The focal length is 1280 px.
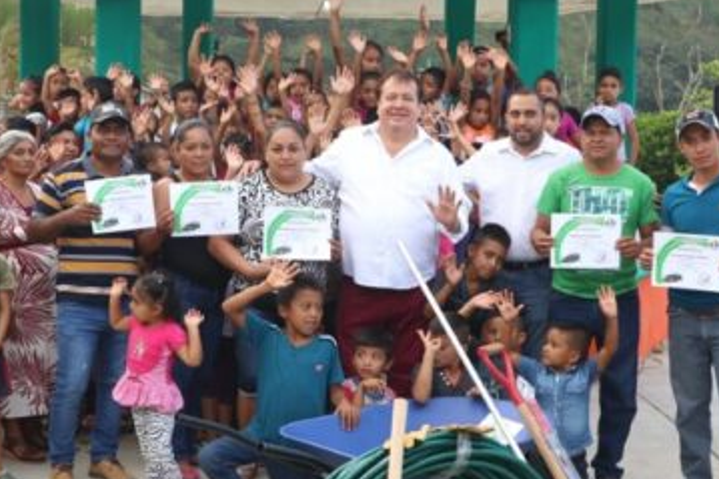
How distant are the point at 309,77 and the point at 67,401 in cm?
351

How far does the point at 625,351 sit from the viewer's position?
6.12 metres

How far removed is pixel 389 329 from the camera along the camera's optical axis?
569cm

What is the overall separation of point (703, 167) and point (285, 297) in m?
1.98

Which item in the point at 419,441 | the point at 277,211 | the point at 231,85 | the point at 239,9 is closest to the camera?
the point at 419,441

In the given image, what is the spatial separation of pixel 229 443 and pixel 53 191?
1592 millimetres

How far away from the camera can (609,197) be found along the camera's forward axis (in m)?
5.87

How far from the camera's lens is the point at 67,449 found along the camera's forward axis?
20.3 ft

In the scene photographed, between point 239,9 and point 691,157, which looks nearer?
point 691,157

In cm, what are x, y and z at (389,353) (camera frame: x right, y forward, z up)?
(13, 560, -50)

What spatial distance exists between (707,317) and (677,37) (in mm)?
53589

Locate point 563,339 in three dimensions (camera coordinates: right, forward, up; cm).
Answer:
(91, 574, -45)

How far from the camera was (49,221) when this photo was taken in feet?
19.8

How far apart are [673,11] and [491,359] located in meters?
55.6

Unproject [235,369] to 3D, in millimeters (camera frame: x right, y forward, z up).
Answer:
(-643, 6588, -674)

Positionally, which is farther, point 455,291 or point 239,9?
point 239,9

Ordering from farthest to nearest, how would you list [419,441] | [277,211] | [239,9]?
[239,9], [277,211], [419,441]

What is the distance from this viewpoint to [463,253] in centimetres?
637

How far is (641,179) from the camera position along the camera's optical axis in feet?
19.5

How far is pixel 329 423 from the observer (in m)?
5.24

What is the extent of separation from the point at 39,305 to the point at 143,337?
1.02m

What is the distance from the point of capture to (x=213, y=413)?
6.58 metres

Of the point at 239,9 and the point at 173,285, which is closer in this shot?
the point at 173,285
